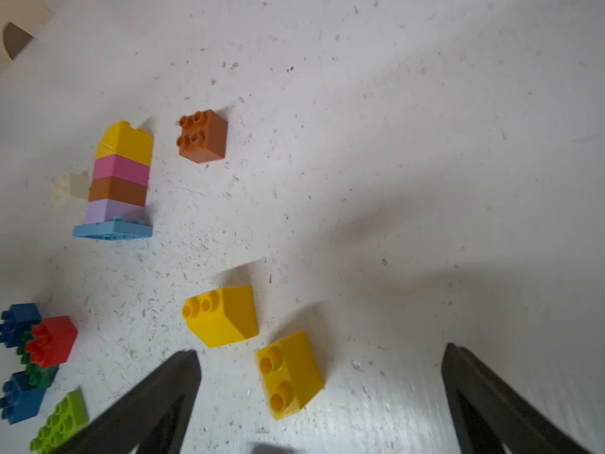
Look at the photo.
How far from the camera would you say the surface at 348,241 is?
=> Around 0.157m
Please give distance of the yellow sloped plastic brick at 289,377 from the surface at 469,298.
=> Around 0.098m
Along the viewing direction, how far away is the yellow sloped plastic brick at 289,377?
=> Around 0.129m
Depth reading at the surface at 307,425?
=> Around 0.151m
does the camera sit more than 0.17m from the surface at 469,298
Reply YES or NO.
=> NO
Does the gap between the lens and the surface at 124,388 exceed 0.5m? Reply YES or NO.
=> NO
